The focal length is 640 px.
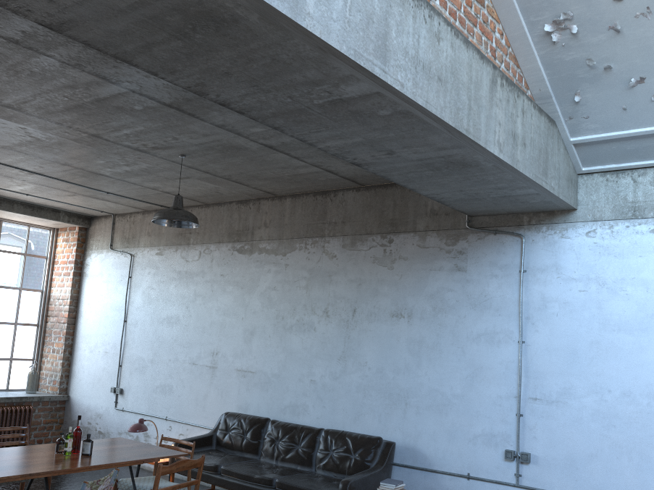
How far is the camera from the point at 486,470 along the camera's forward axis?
630 centimetres

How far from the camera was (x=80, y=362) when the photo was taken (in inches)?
423

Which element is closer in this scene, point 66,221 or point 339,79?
point 339,79

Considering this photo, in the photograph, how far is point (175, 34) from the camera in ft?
10.1

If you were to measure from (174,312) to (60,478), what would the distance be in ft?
8.69

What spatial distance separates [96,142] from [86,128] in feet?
1.57

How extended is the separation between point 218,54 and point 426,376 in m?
4.59

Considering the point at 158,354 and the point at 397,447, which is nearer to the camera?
the point at 397,447

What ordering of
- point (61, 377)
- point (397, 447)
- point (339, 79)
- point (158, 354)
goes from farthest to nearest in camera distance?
point (61, 377) > point (158, 354) > point (397, 447) > point (339, 79)

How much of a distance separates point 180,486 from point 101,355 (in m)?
5.74

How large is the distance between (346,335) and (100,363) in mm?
4915

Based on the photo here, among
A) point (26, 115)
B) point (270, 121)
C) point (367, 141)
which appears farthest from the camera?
point (26, 115)

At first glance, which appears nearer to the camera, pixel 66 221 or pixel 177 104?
pixel 177 104

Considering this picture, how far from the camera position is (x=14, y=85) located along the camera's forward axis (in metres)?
5.20

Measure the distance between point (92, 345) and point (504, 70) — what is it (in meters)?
8.23

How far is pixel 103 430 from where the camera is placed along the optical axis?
1009cm

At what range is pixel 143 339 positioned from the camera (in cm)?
984

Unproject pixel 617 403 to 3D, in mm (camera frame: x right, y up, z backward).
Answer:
(2573, -1405, -5683)

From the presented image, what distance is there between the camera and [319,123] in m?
4.20

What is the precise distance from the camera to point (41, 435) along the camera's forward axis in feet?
34.3

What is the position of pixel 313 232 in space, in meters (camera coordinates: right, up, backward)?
(-0.17, 0.16, -8.12)

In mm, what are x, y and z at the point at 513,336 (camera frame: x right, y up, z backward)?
(1847, -902, -6343)

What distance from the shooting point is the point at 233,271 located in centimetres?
888
